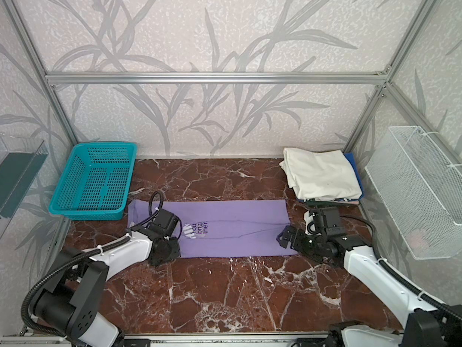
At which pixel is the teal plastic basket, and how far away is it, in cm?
(95, 184), 114.3 cm
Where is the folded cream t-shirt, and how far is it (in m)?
(327, 175), 1.061 m
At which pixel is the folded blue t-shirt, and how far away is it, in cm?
(350, 155), 121.2 cm
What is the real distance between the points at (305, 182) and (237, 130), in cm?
36.2
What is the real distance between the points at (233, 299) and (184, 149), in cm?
67.4
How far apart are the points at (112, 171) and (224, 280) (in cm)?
66.3
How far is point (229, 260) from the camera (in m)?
0.931
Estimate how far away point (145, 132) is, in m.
1.185
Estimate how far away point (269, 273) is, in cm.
90.3
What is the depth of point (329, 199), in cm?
103.0
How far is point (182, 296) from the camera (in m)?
0.856
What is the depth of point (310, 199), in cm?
103.7
